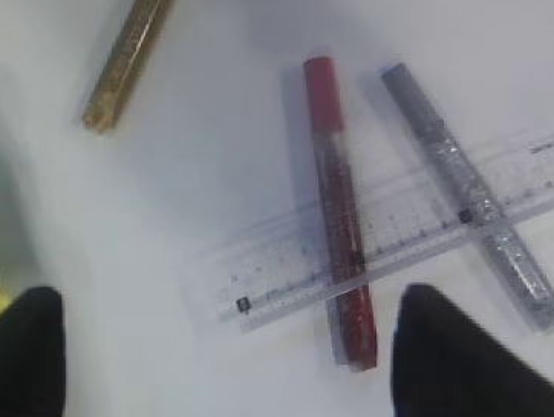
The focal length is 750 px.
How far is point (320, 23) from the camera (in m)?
0.337
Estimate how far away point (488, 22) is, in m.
0.347
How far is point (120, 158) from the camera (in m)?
0.314
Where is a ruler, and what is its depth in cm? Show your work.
Location: (268, 272)
Endpoints: (364, 185), (397, 269)
Span in pixels = √((397 - 364)² + (269 - 185)²) = 90 px
Actual span ≈ 3.7 cm
Distance from the camera = focal length · actual span / span in pixels = 750 · 3.7 / 90 = 30.8 cm
